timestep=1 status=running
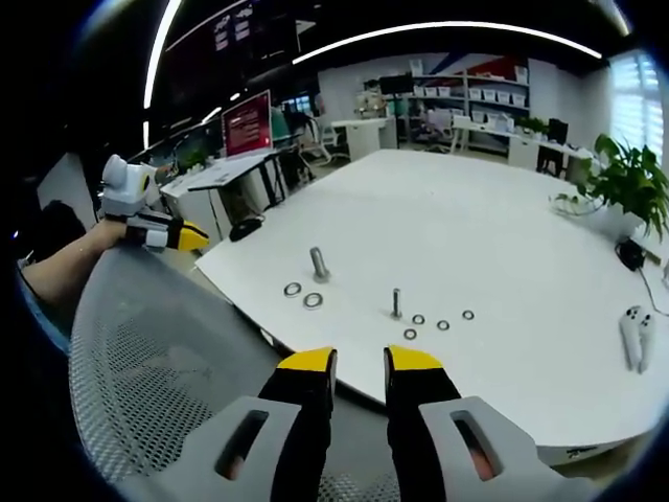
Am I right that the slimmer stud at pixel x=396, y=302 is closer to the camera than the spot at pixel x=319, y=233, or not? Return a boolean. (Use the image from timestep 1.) True
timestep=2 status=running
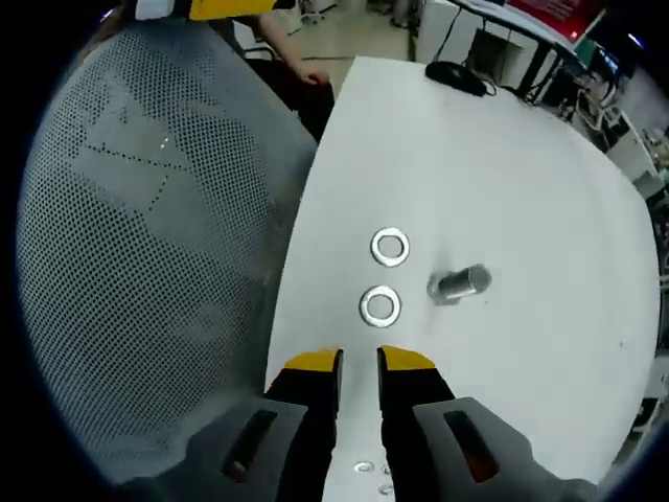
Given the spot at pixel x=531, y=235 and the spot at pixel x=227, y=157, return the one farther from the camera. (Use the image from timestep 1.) The spot at pixel x=227, y=157.
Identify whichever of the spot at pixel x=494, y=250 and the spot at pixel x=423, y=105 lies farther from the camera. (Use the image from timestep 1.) The spot at pixel x=423, y=105.
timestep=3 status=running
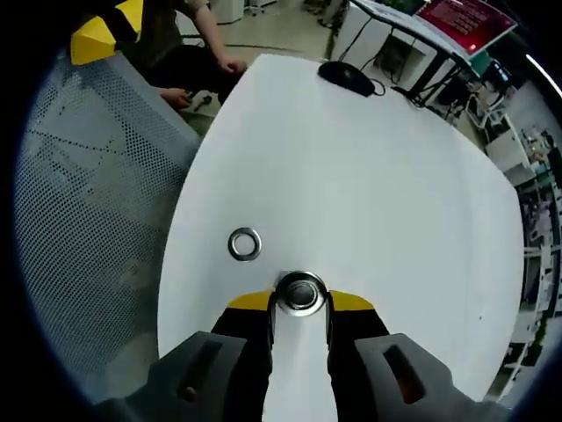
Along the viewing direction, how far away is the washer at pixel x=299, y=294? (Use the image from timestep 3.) 4.9 inches.
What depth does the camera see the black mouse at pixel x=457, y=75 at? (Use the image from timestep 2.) 10.2 inches.
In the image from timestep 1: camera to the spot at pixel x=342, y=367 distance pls 10.8 inches.
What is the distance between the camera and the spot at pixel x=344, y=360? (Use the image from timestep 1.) 11.1 inches.
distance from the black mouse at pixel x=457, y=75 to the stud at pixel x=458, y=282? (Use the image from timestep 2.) 14.3 inches.
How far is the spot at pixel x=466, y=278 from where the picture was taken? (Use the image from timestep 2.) 5.1 inches.
